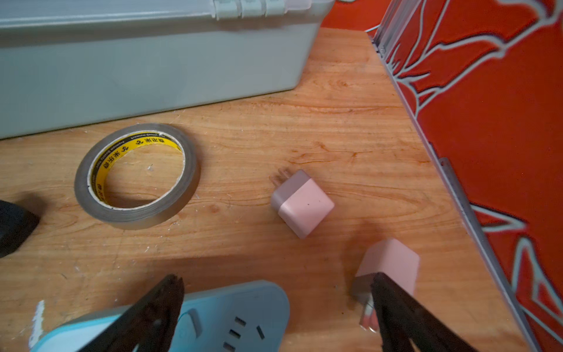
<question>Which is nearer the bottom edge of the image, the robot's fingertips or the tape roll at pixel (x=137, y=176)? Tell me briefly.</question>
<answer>The robot's fingertips are nearer the bottom of the image than the tape roll at pixel (x=137, y=176).</answer>
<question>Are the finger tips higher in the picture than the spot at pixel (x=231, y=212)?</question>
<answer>No.</answer>
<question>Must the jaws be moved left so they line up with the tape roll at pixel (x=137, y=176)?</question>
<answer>yes</answer>
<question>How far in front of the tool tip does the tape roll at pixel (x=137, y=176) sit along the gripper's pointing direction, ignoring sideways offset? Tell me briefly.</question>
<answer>Around 10.8 cm to go.</answer>
